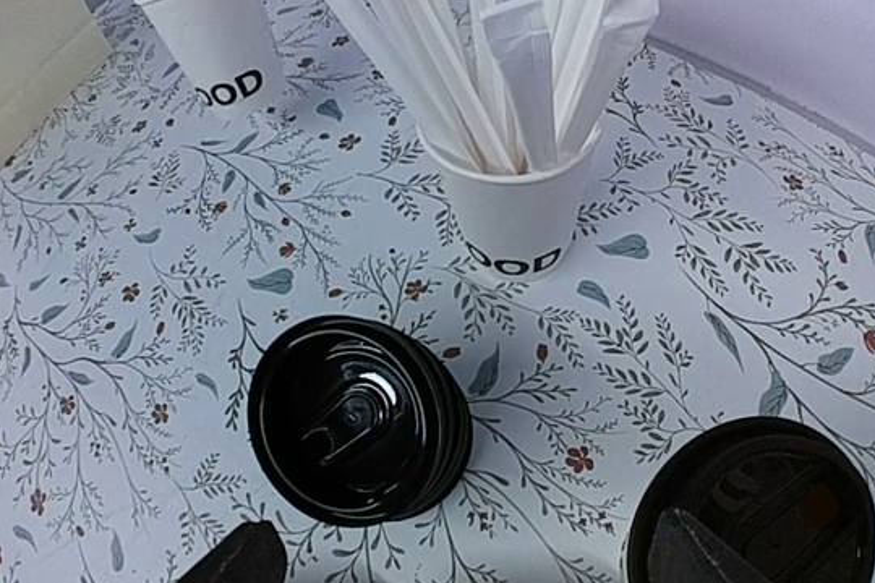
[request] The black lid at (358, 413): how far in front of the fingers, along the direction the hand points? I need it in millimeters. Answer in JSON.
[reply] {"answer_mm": 120}
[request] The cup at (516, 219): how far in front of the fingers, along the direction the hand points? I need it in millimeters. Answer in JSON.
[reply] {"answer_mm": 180}
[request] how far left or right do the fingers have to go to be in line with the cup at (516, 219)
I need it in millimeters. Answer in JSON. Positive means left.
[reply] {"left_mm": -28}
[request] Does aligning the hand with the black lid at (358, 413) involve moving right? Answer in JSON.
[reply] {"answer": false}
